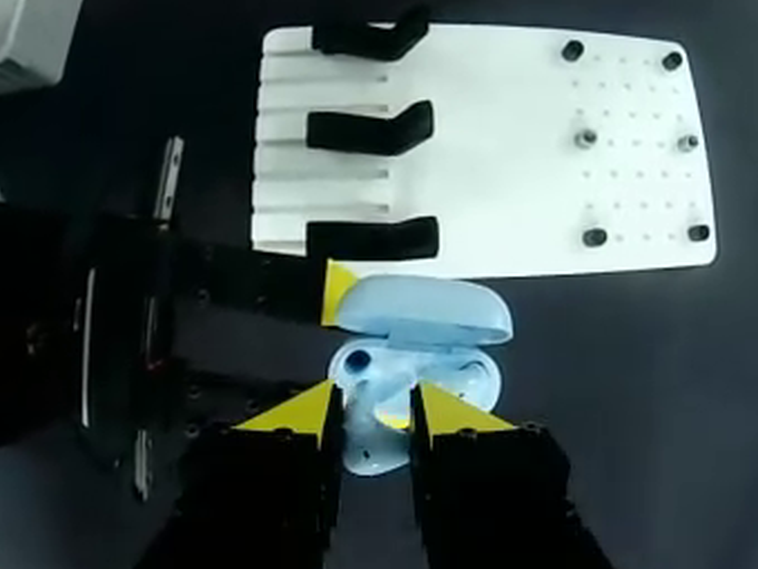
> I need the length of the lid near (431, 311).
(A) 96 mm (B) 46 mm
(B)
> What's the distance to the white board from the camera position?
(A) 181 mm (B) 270 mm
(B)
